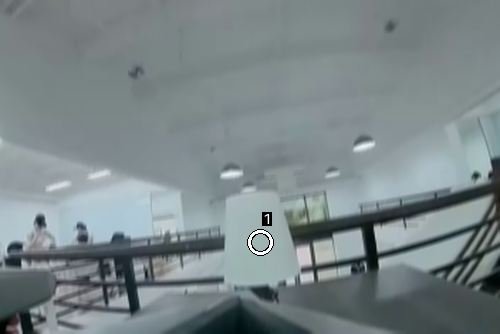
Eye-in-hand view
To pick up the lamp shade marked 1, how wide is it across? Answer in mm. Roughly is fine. 126
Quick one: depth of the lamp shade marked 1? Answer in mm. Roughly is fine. 384
